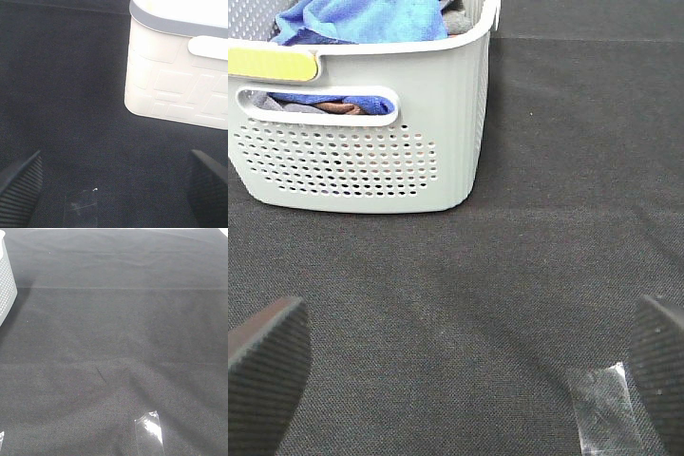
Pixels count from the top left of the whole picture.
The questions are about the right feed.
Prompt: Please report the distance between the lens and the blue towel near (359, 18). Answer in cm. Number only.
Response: 56.0

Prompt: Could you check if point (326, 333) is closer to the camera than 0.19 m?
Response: no

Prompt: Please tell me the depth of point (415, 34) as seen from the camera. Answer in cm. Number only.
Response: 53.7

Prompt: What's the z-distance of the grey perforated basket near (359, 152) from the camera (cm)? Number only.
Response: 39.8

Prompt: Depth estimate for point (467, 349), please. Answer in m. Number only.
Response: 0.384

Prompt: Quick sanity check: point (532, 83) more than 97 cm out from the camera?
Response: no

